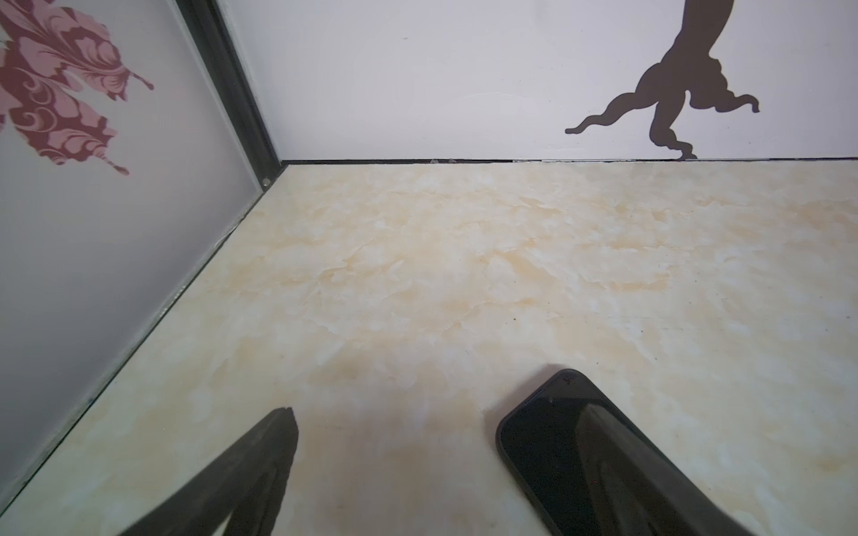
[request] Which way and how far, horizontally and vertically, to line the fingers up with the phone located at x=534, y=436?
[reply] 60 mm right, then 79 mm down.
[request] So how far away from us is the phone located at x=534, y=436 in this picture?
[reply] Around 175 mm.
